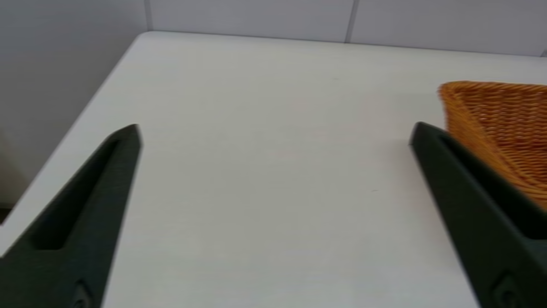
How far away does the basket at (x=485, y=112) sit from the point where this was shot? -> Somewhere near 0.466 m.
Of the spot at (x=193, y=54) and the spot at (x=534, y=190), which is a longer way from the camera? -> The spot at (x=193, y=54) is the farther one.
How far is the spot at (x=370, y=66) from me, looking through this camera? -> 0.655 m or so.
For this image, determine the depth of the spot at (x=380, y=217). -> Approximately 0.391 m.
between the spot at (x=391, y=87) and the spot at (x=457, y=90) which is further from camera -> Probably the spot at (x=391, y=87).
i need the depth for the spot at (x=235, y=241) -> Approximately 0.346 m.
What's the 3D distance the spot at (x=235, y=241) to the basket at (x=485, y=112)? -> My estimate is 0.353 m.
